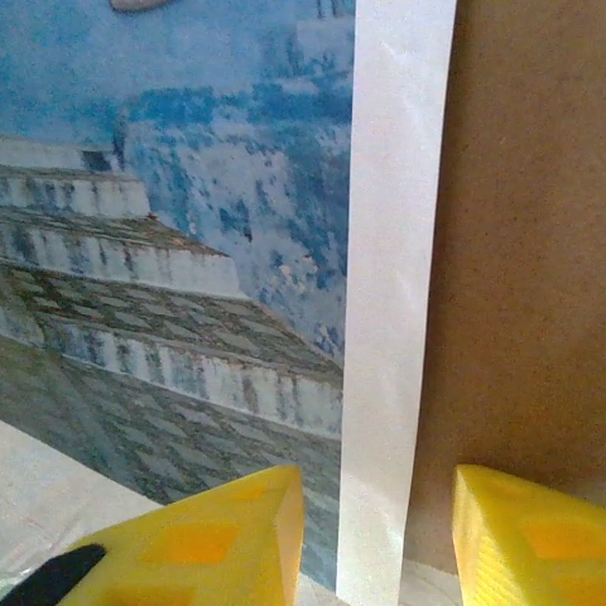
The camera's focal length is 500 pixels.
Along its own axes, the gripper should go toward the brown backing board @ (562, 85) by 2.4 centimeters right and 7.0 centimeters up.
